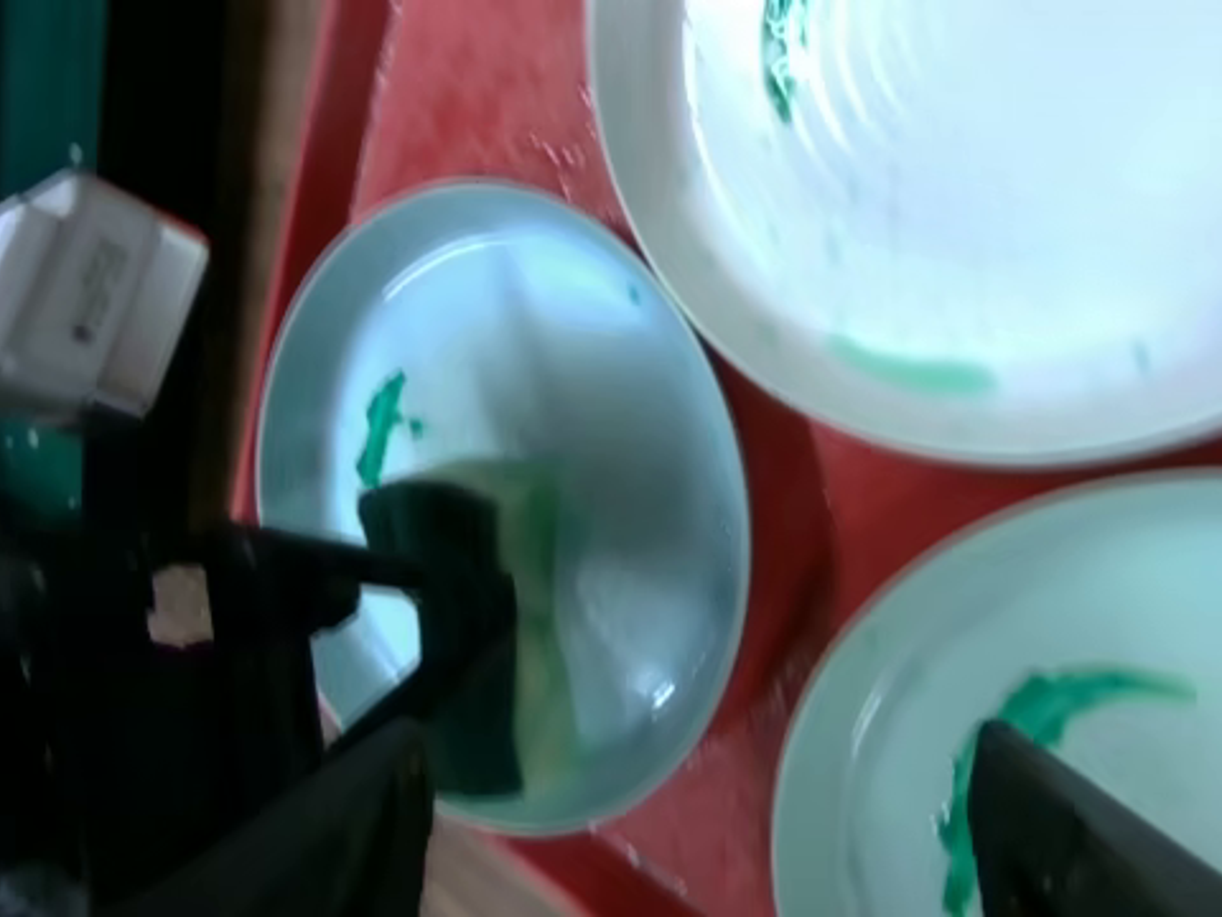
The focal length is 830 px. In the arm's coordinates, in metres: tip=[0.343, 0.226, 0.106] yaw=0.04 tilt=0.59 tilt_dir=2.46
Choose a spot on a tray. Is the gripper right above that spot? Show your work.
Tray: pixel (782, 551)
Spot straight below the gripper: (893, 599)
Error right in the picture ~ -0.033 m
Error up in the picture ~ 0.004 m
Picture right, in the arm's axes = (cos(yaw), sin(yaw)) = (cos(0.04), sin(0.04)) = (0.999, 0.040)
Picture up, in the arm's axes = (-sin(yaw), cos(yaw)) = (-0.040, 0.999)
Move = error right * picture right + error up * picture up = -0.033 * (0.999, 0.040) + 0.004 * (-0.040, 0.999) = (-0.033, 0.003) m
New position = tip + move = (0.343, 0.226) + (-0.033, 0.003) = (0.310, 0.229) m
Distance to move = sqrt((-0.033)**2 + 0.003**2) = 0.033 m
Lined up (within 0.02 m)? 0.033 >= 0.02, so no
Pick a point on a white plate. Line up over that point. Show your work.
White plate: pixel (1116, 177)
Spot straight below the gripper: (893, 599)
Error right in the picture ~ 0.041 m
Error up in the picture ~ 0.087 m
Picture right, in the arm's axes = (cos(yaw), sin(yaw)) = (cos(0.04), sin(0.04)) = (0.999, 0.040)
Picture up, in the arm's axes = (-sin(yaw), cos(yaw)) = (-0.040, 0.999)
Move = error right * picture right + error up * picture up = 0.041 * (0.999, 0.040) + 0.087 * (-0.040, 0.999) = (0.037, 0.089) m
New position = tip + move = (0.343, 0.226) + (0.037, 0.089) = (0.380, 0.315) m
Distance to move = sqrt(0.037**2 + 0.089**2) = 0.096 m
Lined up already (within 0.02 m)? 0.096 >= 0.02, so no
